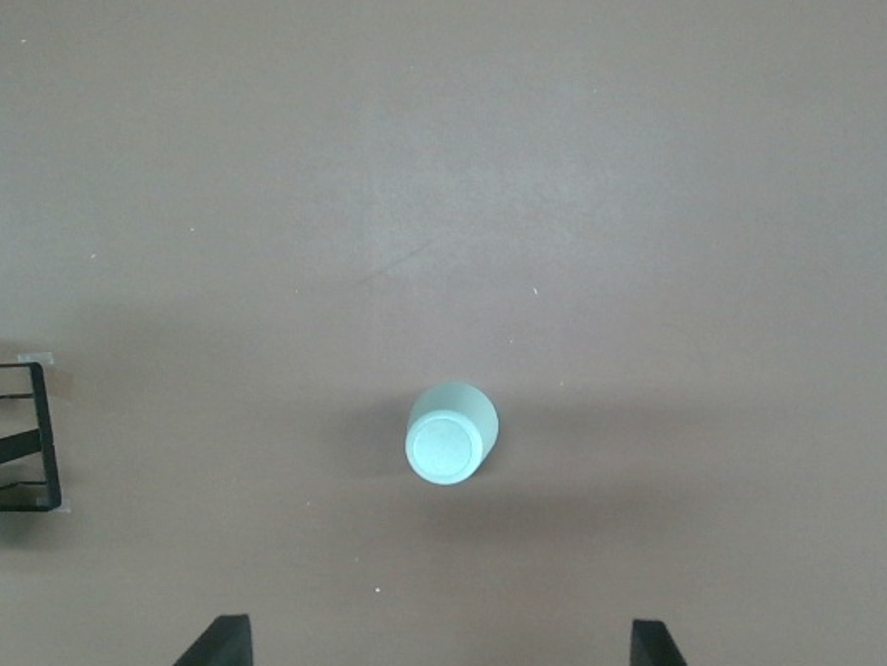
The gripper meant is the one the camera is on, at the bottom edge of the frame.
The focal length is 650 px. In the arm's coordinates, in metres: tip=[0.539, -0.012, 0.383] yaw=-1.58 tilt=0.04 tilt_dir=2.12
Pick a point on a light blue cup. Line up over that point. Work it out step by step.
Light blue cup: pixel (450, 432)
Where the gripper would land: (489, 413)
Gap right in the image ~ -0.027 m
Gap up in the image ~ -0.005 m
Image right, in the arm's axes = (cos(yaw), sin(yaw)) = (cos(-1.58), sin(-1.58)) = (-0.009, -1.000)
Image up, in the arm's axes = (-sin(yaw), cos(yaw)) = (1.000, -0.009)
Move = gap right * image right + gap up * image up = -0.027 * (-0.009, -1.000) + (-0.005) * (1.000, -0.009) = (-0.005, 0.027) m
Target = tip + move = (0.539, -0.012) + (-0.005, 0.027) = (0.534, 0.015) m
Length of the move = sqrt((-0.005)**2 + 0.027**2) = 0.027 m
Lined up before the move (within 0.02 m)? 0.027 >= 0.02, so no
